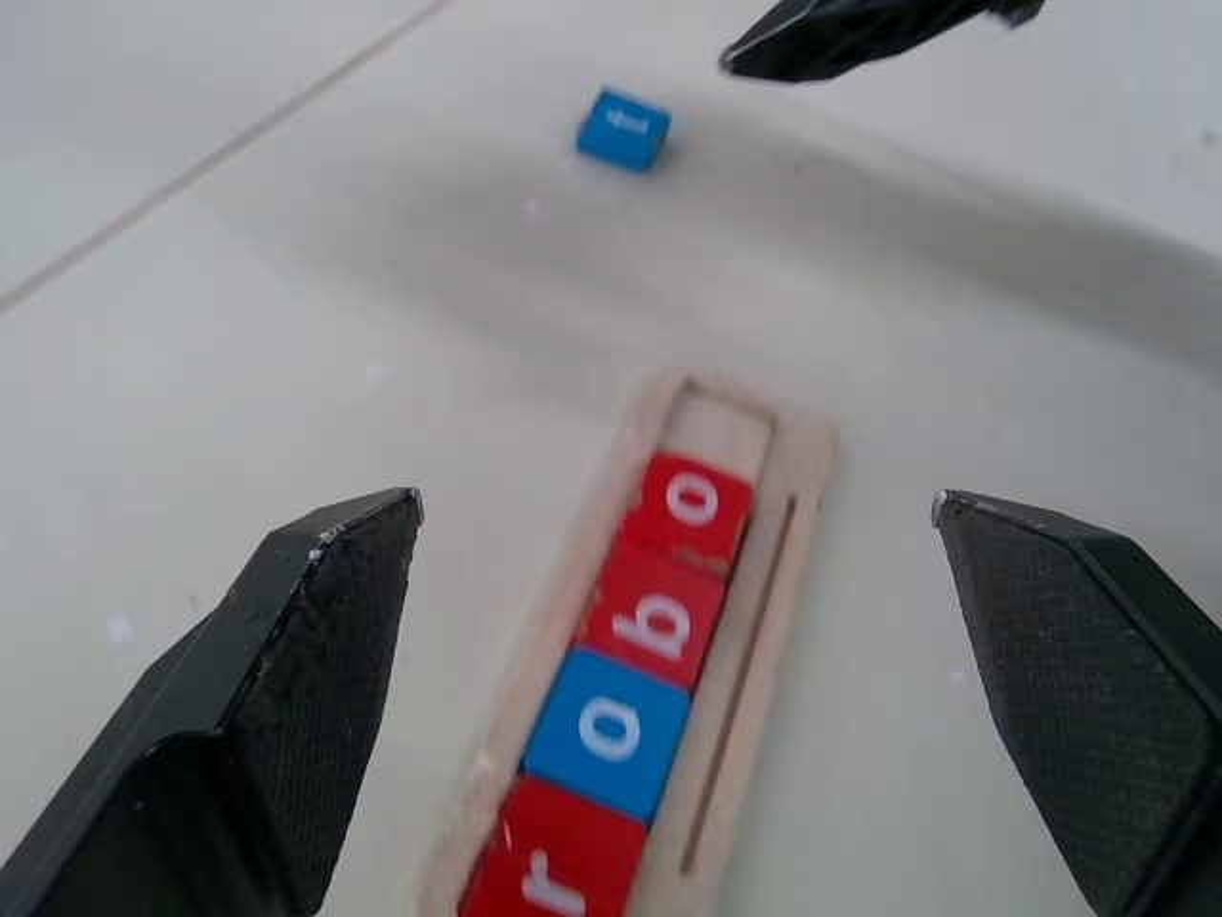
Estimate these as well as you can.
Q: I need the width of the loose blue letter block seen at (625, 128). Report lengths in millimeters. Leave out the unit.
A: 29
